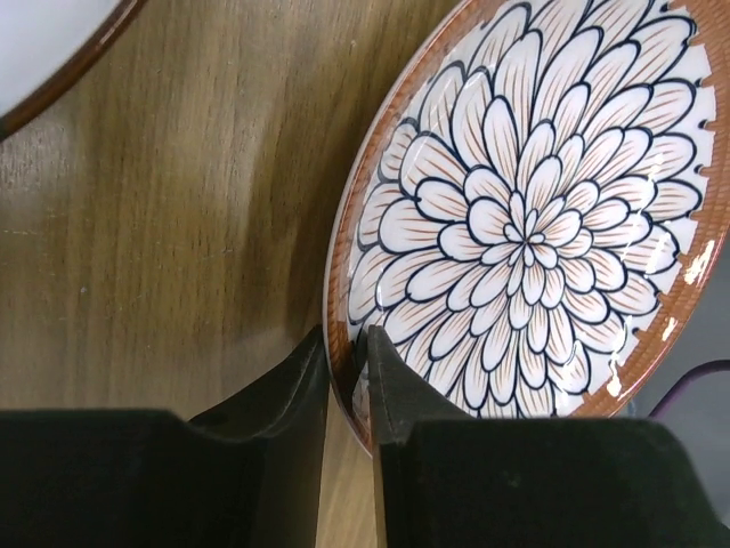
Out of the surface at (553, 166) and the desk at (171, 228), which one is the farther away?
The surface at (553, 166) sits farther back.
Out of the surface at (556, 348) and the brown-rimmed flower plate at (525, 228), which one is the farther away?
The surface at (556, 348) sits farther back.
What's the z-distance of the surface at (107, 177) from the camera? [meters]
The depth is 0.116 m.
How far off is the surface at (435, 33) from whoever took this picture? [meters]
Somewhere near 0.114 m.
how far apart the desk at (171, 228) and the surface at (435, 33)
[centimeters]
Straight line: 8.9 cm.
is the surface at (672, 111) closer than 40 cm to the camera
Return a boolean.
True
